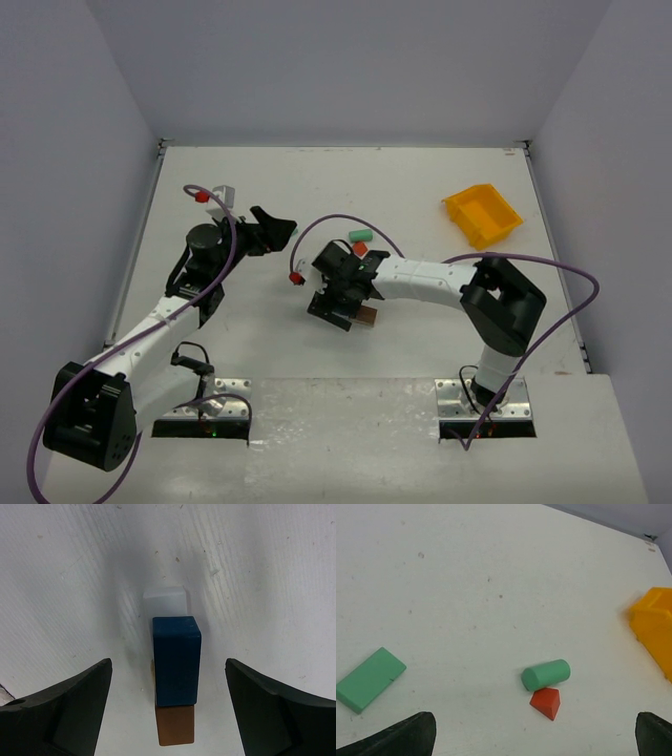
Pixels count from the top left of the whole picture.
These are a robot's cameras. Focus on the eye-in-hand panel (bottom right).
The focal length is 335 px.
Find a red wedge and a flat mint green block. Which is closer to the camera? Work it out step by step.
Red wedge: at (547, 703), depth ~ 40.9 cm
Flat mint green block: at (370, 679), depth ~ 29.4 cm
Depths: 29.4 < 40.9
Closer: flat mint green block
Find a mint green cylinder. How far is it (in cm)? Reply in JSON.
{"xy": [546, 674], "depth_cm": 40.6}
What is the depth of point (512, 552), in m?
0.505
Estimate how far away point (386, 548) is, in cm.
37.4
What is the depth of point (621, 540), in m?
0.752
